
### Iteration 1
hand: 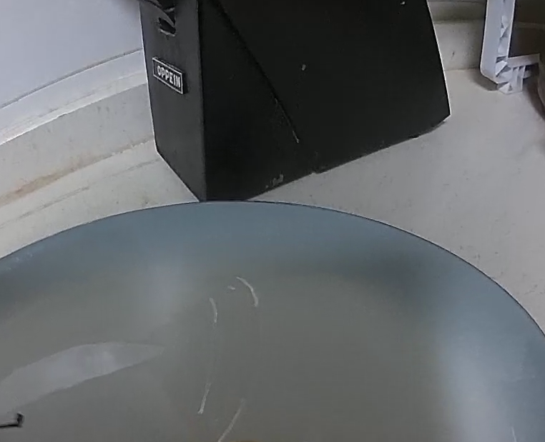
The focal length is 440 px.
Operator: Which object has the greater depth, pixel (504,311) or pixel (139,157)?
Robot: pixel (139,157)
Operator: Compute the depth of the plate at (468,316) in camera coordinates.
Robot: approx. 14.8 centimetres

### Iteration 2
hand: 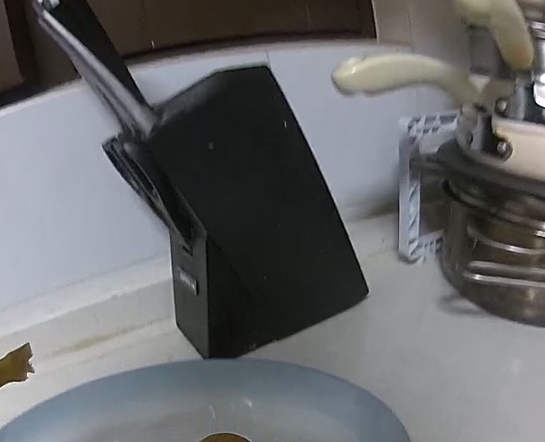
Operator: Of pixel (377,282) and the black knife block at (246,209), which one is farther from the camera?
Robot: pixel (377,282)
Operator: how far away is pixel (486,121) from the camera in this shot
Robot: approx. 35.3 centimetres
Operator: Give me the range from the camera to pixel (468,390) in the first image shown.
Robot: approx. 13.6 centimetres
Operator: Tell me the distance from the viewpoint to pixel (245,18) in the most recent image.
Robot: approx. 46.1 centimetres
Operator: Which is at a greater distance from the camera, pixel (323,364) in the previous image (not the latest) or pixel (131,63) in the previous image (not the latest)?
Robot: pixel (131,63) in the previous image (not the latest)
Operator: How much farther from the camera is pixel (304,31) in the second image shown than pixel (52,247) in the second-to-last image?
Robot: 30.5 centimetres
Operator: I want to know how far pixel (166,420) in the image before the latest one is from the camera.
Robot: approx. 14.2 centimetres
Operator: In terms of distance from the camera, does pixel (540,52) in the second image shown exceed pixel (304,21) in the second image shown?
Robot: no
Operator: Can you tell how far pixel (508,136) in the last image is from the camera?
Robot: approx. 33.6 centimetres
